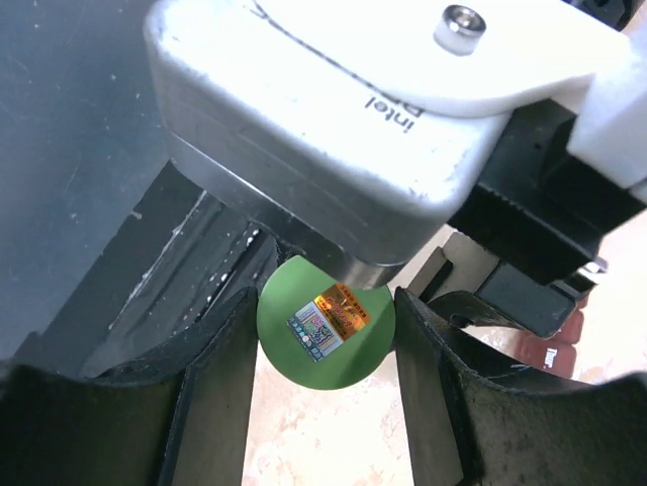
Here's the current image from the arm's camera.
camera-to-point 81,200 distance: 37.7 cm
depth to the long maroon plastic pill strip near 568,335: 30.8 cm
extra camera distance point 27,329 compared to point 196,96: 32.4 cm
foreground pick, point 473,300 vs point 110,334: Point 473,300
